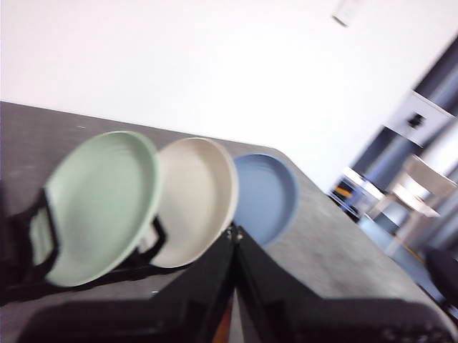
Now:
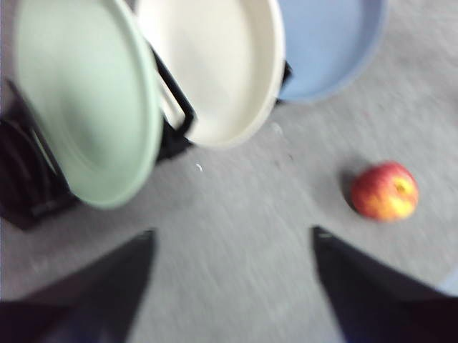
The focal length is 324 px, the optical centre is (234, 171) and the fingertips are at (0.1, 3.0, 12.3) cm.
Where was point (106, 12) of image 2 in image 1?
[133, 159]
